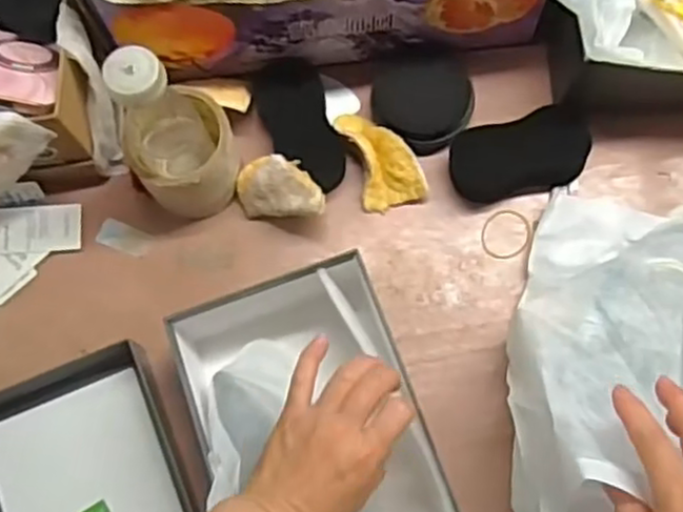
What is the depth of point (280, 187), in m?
0.62
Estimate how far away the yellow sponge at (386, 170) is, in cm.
66.7
